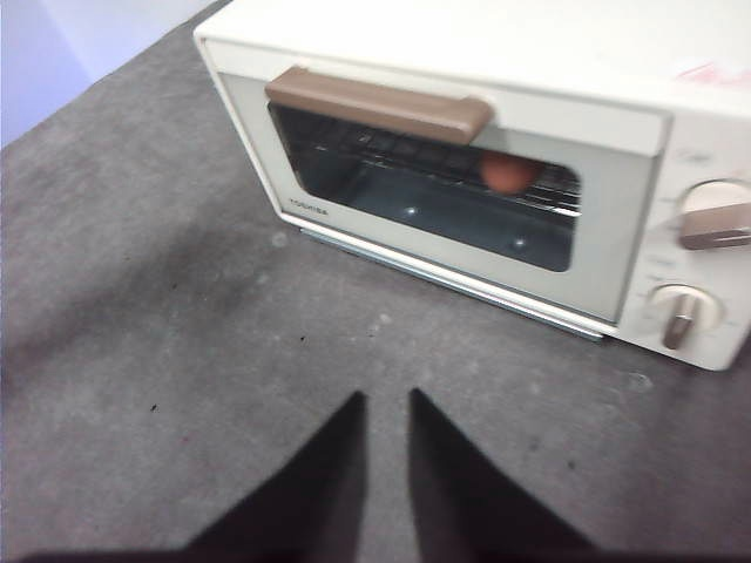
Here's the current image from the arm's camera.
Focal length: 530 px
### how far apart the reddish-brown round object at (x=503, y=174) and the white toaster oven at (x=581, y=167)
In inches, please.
3.2 inches

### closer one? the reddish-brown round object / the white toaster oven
the white toaster oven

